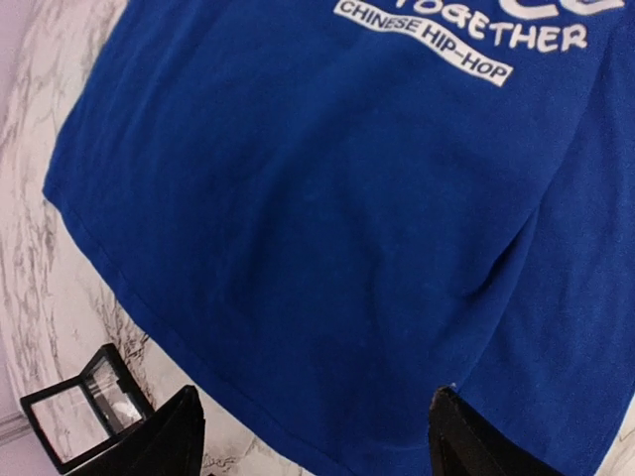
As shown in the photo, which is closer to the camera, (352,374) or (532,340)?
(532,340)

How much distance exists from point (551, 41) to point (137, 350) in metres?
0.301

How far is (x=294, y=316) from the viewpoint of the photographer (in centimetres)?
16.0

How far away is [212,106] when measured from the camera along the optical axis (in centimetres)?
17.2

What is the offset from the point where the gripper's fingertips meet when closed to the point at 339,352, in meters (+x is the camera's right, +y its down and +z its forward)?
(0.011, 0.003, 0.059)

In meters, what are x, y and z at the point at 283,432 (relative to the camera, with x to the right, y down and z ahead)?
(-0.018, 0.111, 0.166)

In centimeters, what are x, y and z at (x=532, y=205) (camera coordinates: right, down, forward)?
(8.5, -1.1, 11.4)

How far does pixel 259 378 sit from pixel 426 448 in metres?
0.094

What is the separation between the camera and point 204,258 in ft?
0.581

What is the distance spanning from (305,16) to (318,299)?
14.4 centimetres

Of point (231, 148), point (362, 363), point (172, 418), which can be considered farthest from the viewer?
point (231, 148)

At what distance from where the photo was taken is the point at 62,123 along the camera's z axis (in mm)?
240

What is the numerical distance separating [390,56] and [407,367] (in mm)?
138

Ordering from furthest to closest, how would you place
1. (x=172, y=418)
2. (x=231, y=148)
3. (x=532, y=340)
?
1. (x=231, y=148)
2. (x=532, y=340)
3. (x=172, y=418)

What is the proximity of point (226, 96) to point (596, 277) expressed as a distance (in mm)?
200

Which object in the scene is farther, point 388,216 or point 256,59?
point 256,59

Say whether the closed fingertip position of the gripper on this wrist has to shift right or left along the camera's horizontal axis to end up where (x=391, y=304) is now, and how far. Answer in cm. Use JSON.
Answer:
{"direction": "right", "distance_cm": 3.2}

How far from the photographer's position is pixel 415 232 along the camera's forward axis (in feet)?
0.441

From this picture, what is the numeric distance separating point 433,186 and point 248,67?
113 mm

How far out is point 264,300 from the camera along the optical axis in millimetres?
165

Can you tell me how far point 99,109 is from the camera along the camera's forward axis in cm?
21.1

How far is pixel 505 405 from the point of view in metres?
0.122

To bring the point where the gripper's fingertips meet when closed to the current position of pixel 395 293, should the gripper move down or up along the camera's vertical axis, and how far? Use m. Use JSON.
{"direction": "up", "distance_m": 0.028}

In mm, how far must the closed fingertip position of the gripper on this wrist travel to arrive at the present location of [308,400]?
75

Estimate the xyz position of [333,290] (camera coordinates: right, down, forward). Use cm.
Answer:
(0.9, 2.6, 15.1)

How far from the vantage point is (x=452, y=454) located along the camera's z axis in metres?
0.076
